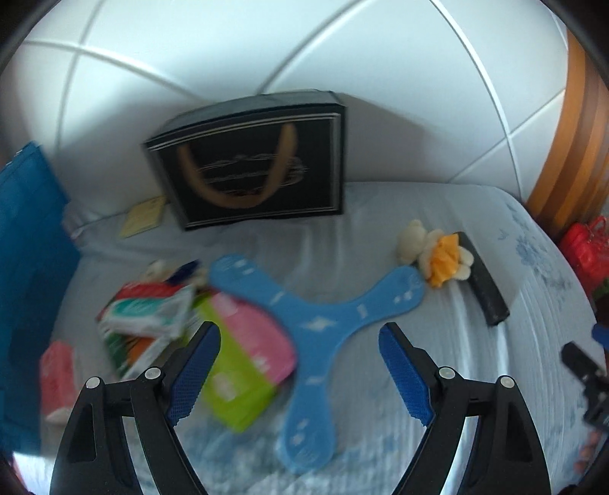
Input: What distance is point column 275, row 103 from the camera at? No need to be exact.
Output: 10 inches.
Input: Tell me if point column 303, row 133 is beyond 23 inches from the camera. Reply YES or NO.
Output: NO.
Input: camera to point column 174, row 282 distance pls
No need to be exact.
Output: 10 inches.
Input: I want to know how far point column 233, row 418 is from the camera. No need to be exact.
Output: 7 inches.
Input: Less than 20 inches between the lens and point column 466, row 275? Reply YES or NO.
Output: YES.
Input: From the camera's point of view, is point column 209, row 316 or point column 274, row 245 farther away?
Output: Point column 274, row 245.
